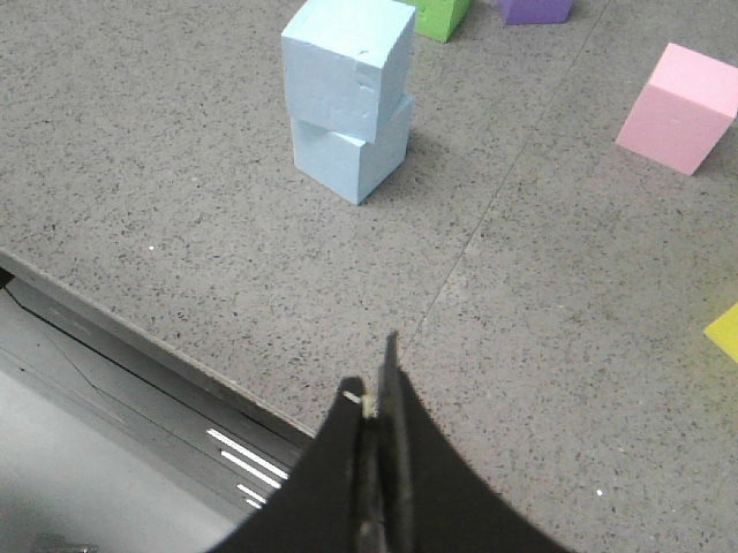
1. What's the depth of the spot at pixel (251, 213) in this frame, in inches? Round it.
16 inches
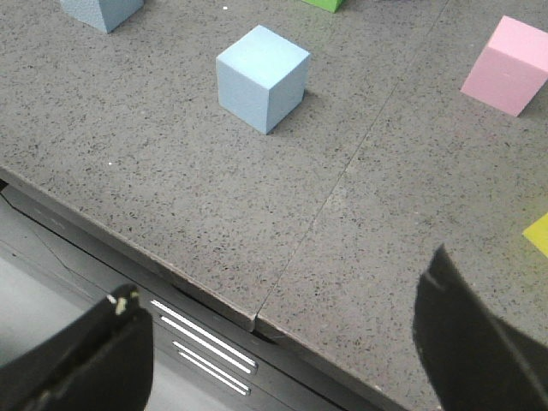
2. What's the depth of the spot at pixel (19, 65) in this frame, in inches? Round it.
16 inches
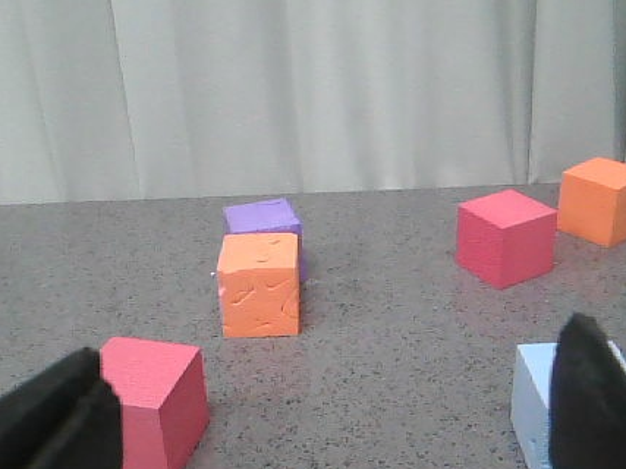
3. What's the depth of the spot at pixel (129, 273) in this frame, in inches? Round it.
27 inches
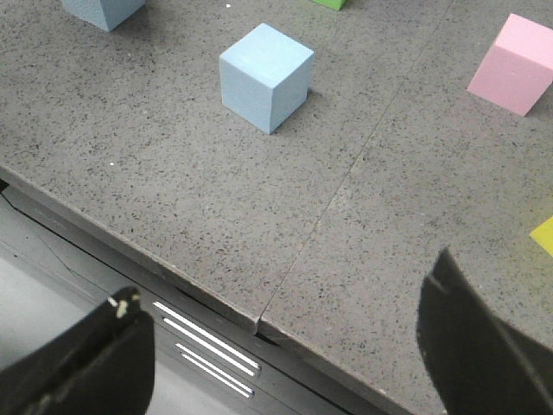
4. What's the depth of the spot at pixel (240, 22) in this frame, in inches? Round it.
19 inches
